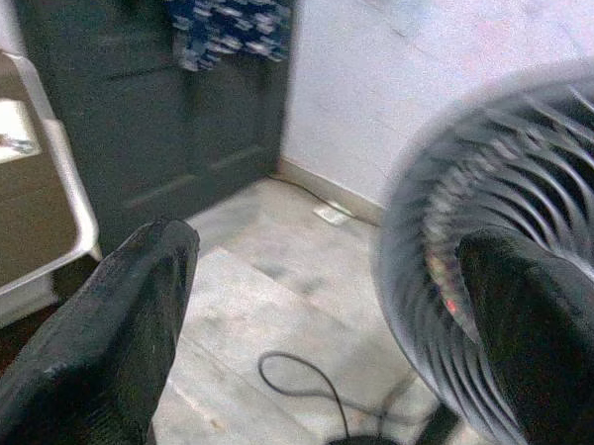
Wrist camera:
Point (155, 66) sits 97 cm from the camera.
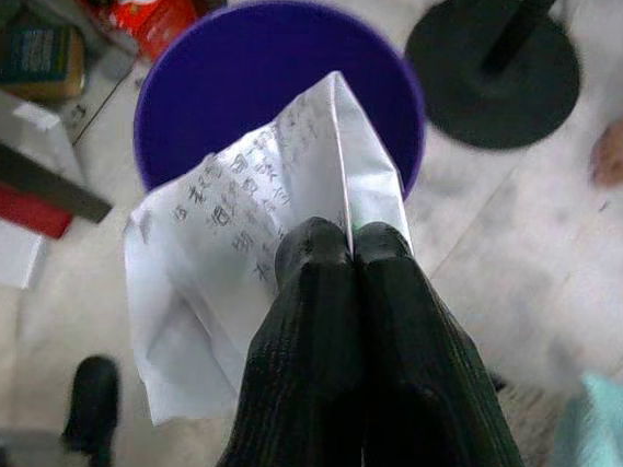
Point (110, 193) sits 72 cm from the camera.
